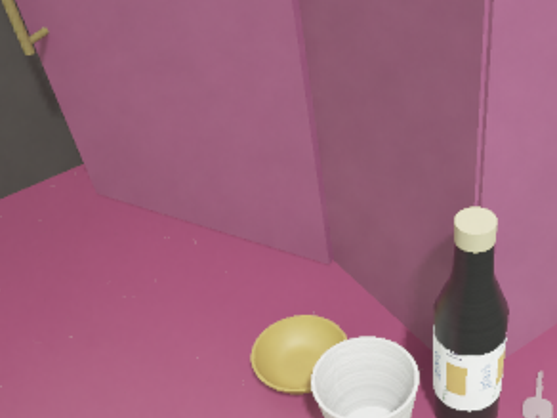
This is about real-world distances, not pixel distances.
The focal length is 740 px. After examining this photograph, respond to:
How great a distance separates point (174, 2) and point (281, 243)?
28.3cm

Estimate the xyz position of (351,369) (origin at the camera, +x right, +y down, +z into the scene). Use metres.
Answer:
(0.067, 0.145, 0.649)

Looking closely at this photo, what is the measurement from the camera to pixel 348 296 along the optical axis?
0.795 m

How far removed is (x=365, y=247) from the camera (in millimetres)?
751

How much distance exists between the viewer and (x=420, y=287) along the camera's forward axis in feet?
2.236

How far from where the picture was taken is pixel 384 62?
0.576 meters

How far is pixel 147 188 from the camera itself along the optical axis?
934mm

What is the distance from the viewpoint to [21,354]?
0.803 meters

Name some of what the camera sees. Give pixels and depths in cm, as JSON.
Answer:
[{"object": "cup", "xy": [367, 394], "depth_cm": 66.6}, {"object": "bowl", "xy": [294, 352], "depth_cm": 74.1}, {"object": "bottle", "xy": [470, 331], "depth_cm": 54.9}]

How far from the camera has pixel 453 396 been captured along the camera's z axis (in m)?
0.606

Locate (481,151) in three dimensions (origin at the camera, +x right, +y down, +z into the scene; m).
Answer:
(0.144, -0.040, 0.520)

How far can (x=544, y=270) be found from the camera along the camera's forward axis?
650mm
